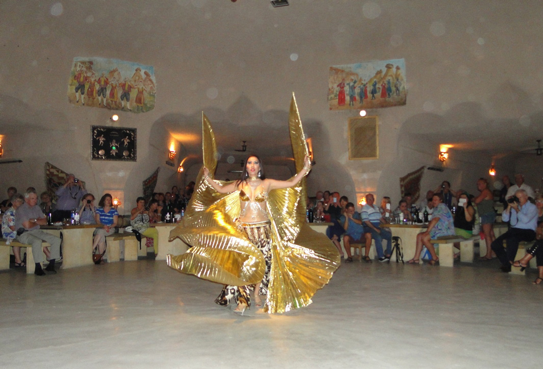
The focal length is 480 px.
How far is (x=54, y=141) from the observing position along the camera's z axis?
1101cm

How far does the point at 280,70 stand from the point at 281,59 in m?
0.29

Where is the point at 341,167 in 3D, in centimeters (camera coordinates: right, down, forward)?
(176, -42, 1216)

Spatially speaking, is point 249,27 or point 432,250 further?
point 249,27

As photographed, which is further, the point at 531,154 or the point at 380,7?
the point at 531,154

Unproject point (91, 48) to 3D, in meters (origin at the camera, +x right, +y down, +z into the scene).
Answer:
(-3.95, -2.99, 10.64)

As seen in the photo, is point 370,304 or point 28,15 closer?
point 370,304

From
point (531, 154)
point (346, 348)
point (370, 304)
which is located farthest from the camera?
point (531, 154)

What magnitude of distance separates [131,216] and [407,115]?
259 inches

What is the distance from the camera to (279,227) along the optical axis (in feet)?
16.6

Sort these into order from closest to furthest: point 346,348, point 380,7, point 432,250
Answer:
point 346,348 < point 432,250 < point 380,7

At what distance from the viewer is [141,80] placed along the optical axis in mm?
11398

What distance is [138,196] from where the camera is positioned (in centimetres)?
1216

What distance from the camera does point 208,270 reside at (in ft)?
14.8

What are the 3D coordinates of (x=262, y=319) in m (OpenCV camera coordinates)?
(-0.09, 1.26, 4.50)

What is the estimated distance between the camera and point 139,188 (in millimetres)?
12148

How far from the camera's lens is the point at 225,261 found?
4562mm

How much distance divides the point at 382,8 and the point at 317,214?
4.52 metres

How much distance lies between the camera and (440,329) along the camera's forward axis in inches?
161

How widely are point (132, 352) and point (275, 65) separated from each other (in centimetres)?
942

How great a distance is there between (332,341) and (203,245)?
1545 millimetres

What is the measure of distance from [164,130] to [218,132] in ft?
5.37

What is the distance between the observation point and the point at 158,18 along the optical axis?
409 inches
